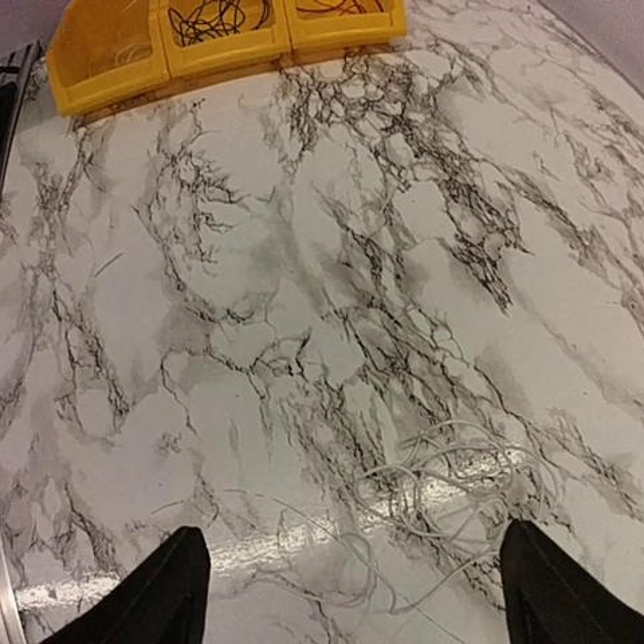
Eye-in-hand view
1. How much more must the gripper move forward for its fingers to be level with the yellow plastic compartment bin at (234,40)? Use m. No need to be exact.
around 0.40 m
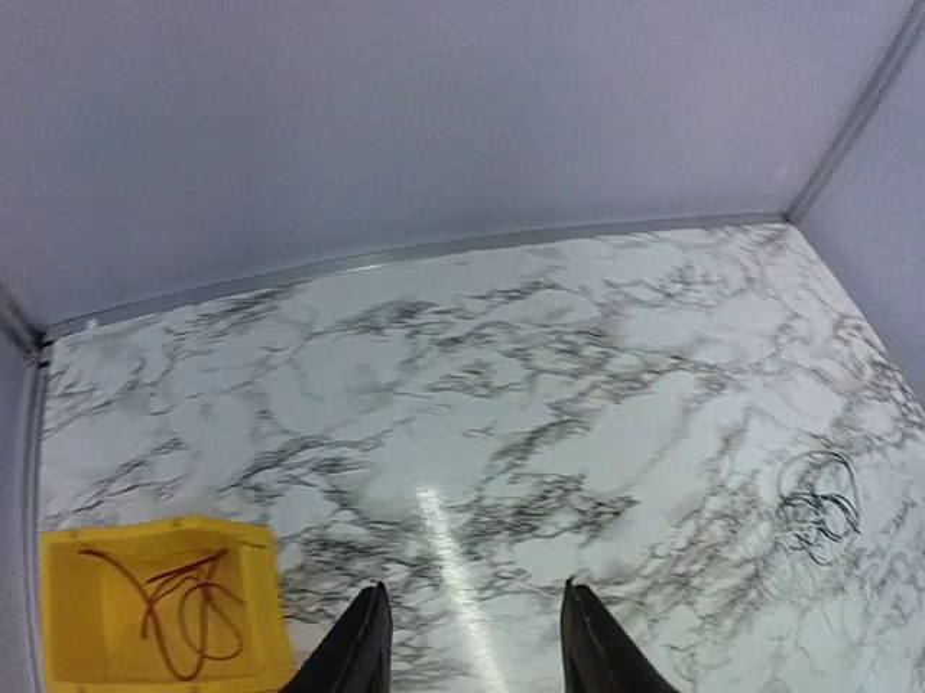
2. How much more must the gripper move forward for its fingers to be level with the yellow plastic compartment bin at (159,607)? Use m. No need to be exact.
around 0.12 m
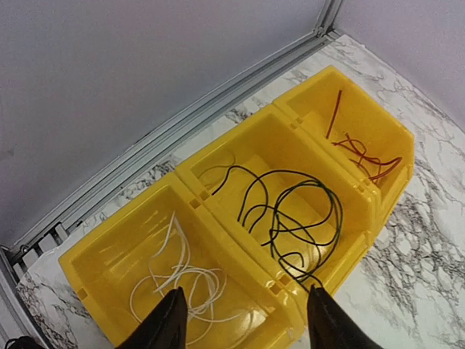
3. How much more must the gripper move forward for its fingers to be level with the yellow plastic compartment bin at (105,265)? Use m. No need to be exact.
around 0.09 m
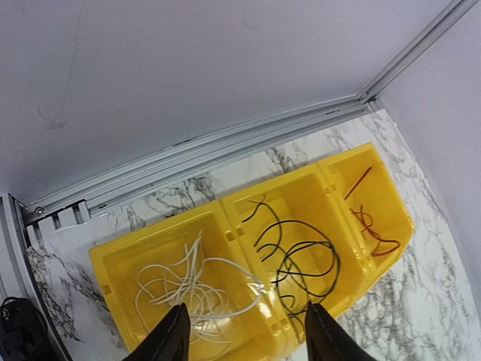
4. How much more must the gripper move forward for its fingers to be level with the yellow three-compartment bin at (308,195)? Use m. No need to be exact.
around 0.19 m
